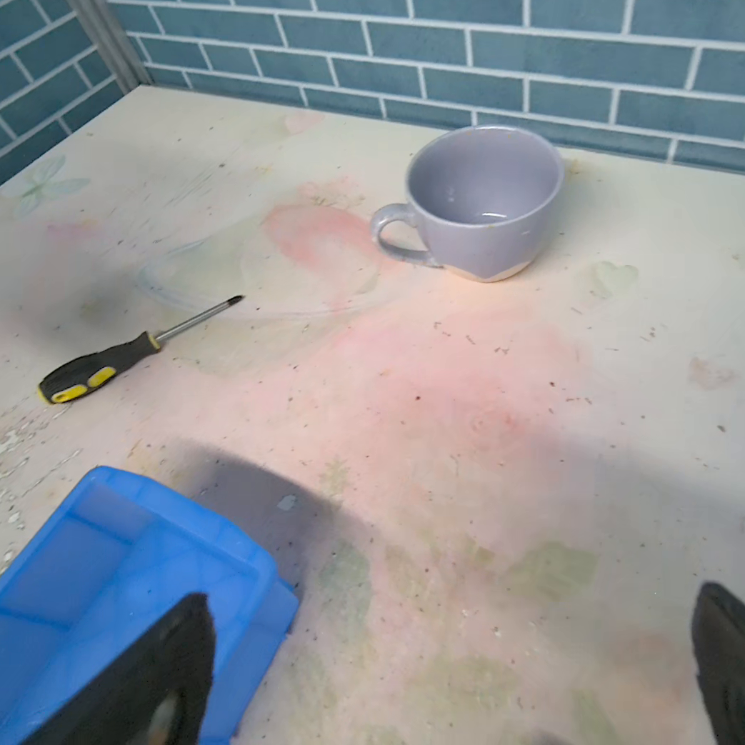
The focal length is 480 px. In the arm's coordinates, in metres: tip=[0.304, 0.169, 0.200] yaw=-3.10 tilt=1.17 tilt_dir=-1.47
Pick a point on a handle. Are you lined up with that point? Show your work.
Handle: at (398, 211)
Going straight down, the gripper lands at: (491, 703)
Offset right in the image ≈ -0.046 m
Offset up in the image ≈ 0.271 m
Image right, in the arm's axes = (cos(yaw), sin(yaw)) = (cos(-3.10), sin(-3.10)) = (-0.999, -0.042)
Image up, in the arm's axes = (-sin(yaw), cos(yaw)) = (0.042, -0.999)
Move = offset right * image right + offset up * image up = -0.046 * (-0.999, -0.042) + 0.271 * (0.042, -0.999) = (0.057, -0.269) m
New position = tip + move = (0.304, 0.169) + (0.057, -0.269) = (0.361, -0.100) m
Length of the move = sqrt(0.057^2 + (-0.269)^2) = 0.275 m
Lined up (within 0.02 m)? 0.275 >= 0.02, so no
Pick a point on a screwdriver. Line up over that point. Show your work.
Screwdriver: at (88, 371)
Going straight down, the gripper lands at: (491, 703)
Offset right in the image ≈ -0.295 m
Offset up in the image ≈ 0.197 m
Image right, in the arm's axes = (cos(yaw), sin(yaw)) = (cos(-3.10), sin(-3.10)) = (-0.999, -0.042)
Image up, in the arm's axes = (-sin(yaw), cos(yaw)) = (0.042, -0.999)
Move = offset right * image right + offset up * image up = -0.295 * (-0.999, -0.042) + 0.197 * (0.042, -0.999) = (0.303, -0.184) m
New position = tip + move = (0.304, 0.169) + (0.303, -0.184) = (0.607, -0.015) m
Length of the move = sqrt(0.303^2 + (-0.184)^2) = 0.354 m
Lined up already (within 0.02 m)? 0.354 >= 0.02, so no
